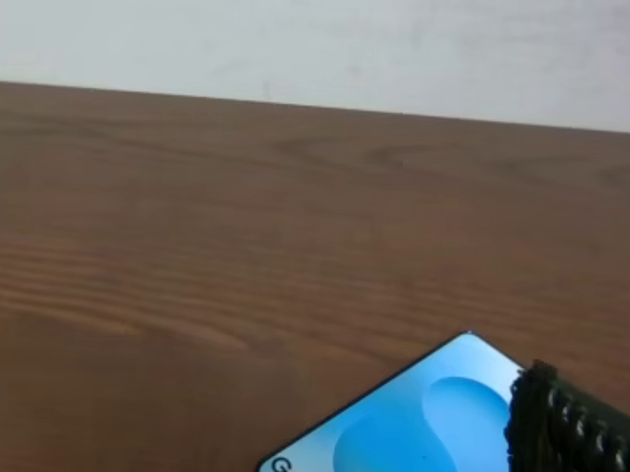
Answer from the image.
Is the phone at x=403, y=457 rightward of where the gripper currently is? yes
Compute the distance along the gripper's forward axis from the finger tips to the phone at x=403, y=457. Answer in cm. The phone at x=403, y=457 is 11.5 centimetres ahead.
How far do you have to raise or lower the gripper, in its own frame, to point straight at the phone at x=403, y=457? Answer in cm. Go 15.1 centimetres down.
